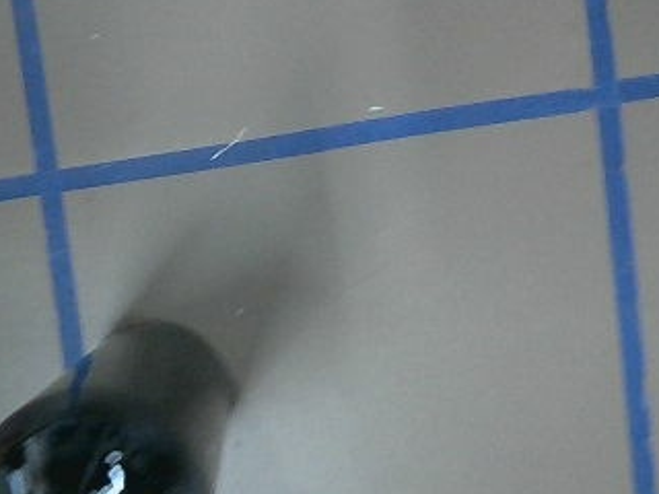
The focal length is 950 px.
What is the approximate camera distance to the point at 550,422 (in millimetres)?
422

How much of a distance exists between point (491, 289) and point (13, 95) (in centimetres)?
22.3

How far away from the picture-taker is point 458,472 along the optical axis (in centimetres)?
42.2

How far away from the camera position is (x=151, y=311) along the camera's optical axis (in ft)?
1.355

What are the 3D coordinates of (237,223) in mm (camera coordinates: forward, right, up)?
(411, -40, 10)

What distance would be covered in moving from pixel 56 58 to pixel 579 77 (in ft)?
0.730

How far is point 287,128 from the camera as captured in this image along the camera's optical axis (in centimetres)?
40.8

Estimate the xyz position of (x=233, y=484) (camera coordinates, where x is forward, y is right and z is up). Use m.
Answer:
(0.420, -0.043, -0.106)

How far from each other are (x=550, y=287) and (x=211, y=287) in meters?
0.146

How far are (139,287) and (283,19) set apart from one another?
5.16 inches

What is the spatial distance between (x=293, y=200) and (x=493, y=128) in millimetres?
90

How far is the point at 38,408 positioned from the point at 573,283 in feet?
0.784

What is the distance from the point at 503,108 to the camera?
410 millimetres

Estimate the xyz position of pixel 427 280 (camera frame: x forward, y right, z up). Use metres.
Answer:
(0.415, 0.042, -0.015)

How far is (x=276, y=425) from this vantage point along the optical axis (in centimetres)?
41.9

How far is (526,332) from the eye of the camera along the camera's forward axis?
16.46 inches

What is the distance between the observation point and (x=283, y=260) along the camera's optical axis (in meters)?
0.413

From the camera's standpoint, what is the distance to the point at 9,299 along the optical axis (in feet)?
1.346
